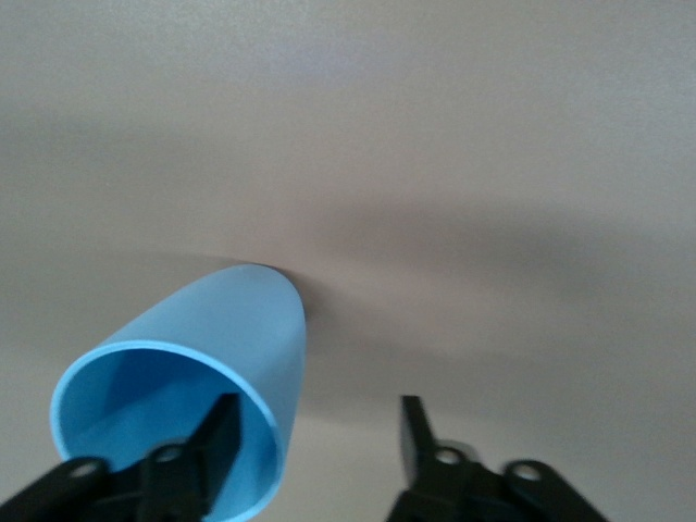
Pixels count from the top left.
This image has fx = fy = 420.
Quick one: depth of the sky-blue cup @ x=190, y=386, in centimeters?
Approx. 19.5 cm
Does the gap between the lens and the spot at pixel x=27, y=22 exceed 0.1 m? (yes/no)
Yes
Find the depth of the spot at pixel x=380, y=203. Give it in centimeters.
Approx. 20.8 cm
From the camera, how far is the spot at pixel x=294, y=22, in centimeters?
Approx. 18.4 cm
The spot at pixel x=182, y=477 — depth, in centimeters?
Approx. 10.4 cm
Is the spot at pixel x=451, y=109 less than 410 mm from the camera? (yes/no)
Yes
